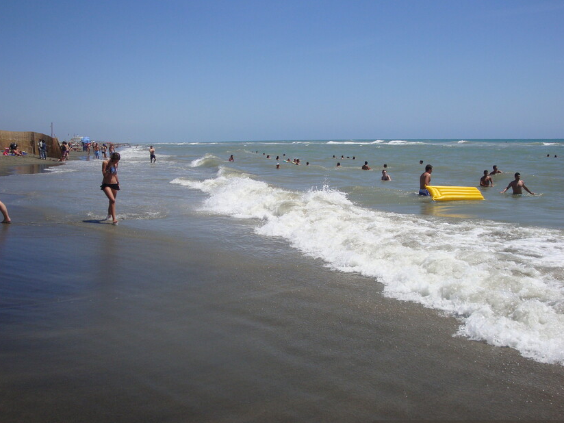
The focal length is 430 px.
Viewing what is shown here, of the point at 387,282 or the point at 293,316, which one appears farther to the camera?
the point at 387,282

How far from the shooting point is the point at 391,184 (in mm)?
19681

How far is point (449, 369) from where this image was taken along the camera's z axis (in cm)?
318

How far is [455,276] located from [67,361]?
13.0 ft

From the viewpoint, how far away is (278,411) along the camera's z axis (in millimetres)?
2653

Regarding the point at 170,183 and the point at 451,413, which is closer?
the point at 451,413

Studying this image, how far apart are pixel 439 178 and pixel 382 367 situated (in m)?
22.2

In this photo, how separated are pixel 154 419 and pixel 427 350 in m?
2.12

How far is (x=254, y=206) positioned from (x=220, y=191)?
3634mm

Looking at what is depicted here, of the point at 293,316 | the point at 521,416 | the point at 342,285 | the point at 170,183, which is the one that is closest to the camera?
the point at 521,416

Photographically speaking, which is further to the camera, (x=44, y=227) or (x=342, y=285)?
(x=44, y=227)

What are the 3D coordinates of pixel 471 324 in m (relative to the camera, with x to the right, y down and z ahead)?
(1.68, 1.00, 3.86)

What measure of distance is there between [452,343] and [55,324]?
3.39m

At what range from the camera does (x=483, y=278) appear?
475 centimetres

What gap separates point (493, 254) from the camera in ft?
19.5

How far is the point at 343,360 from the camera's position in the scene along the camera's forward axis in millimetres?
3274

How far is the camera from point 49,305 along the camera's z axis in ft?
13.7

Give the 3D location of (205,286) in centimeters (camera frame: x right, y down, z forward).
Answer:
(-87, 86, 492)

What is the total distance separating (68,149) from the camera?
38.2m

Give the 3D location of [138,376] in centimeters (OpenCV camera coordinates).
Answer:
(-99, 114, 297)

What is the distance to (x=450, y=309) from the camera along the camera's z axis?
4261 mm

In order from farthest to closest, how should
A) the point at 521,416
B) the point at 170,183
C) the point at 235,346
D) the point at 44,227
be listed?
the point at 170,183 > the point at 44,227 > the point at 235,346 > the point at 521,416

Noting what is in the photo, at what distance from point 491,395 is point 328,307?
1.75 meters
